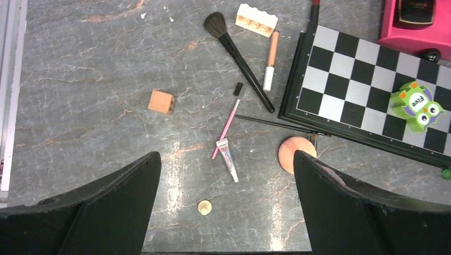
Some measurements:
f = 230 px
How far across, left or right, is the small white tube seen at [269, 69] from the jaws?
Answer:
right: 7.1 cm
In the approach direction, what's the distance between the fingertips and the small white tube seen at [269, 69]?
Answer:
around 23.3 cm
